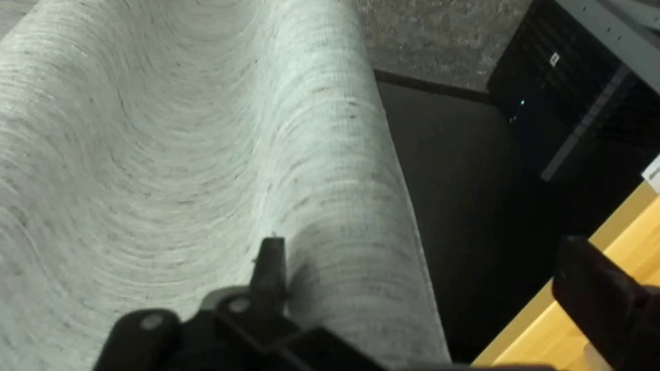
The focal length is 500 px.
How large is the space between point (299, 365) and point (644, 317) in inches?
3.04

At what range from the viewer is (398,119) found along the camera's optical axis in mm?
1341

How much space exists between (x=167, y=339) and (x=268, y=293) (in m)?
0.03

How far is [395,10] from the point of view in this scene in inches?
51.04

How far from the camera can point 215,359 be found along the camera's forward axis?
4.38 inches

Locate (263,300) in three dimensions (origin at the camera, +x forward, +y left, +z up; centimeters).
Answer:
(11.8, 1.6, -2.7)

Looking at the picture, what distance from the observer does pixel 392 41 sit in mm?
1343

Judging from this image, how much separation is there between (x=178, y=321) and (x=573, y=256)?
114mm

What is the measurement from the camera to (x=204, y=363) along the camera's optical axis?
0.363ft

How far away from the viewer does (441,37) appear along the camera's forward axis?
1333mm

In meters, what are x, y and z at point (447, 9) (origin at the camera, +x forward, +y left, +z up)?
(1.292, -0.301, 0.452)

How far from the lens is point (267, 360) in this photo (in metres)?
0.09

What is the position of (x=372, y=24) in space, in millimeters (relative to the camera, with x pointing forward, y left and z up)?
(1319, -110, 425)

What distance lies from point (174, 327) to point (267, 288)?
1.02 inches

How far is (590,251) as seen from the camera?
0.14 m

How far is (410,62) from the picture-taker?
1.37 metres
